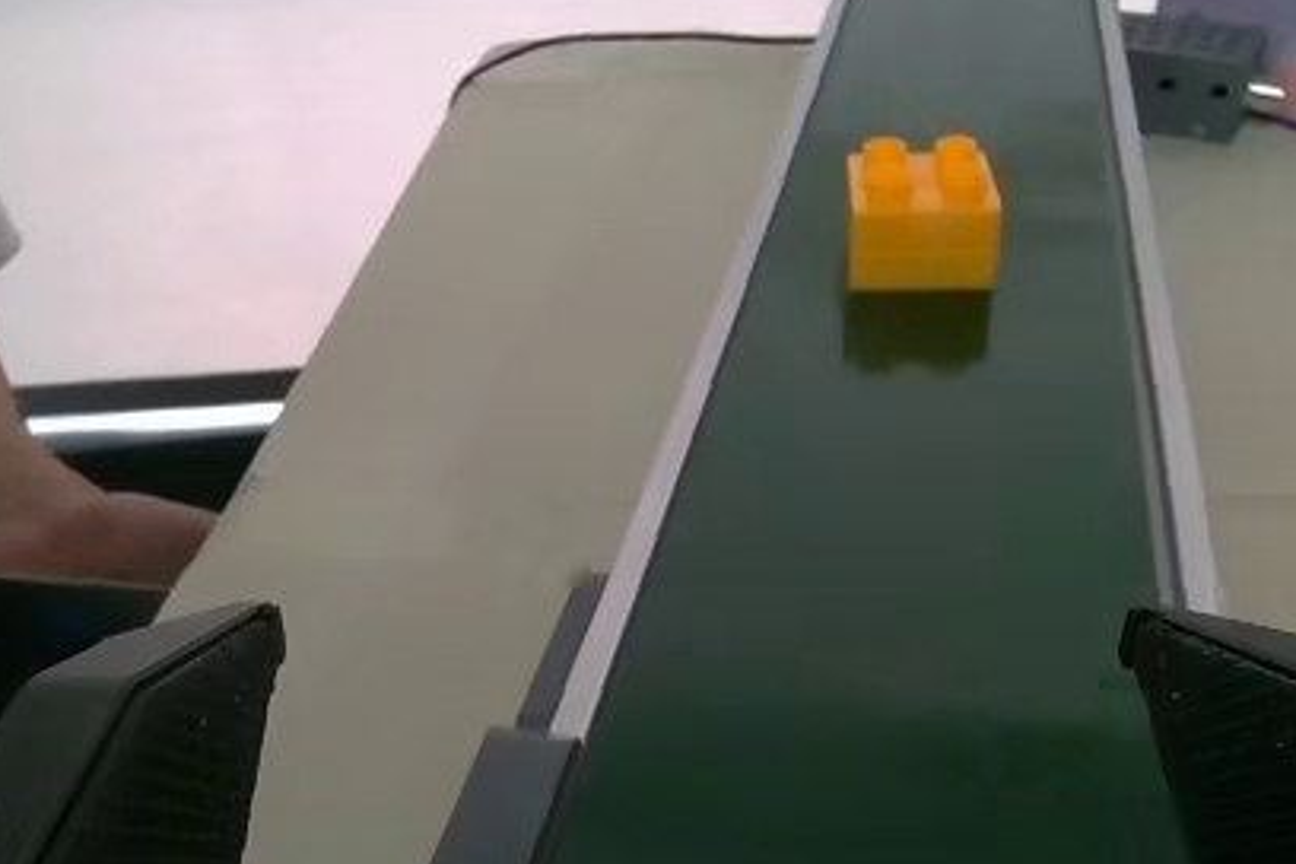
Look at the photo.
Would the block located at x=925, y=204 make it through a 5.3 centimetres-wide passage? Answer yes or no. Yes.
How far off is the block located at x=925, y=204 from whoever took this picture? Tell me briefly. Somewhere near 26 centimetres.
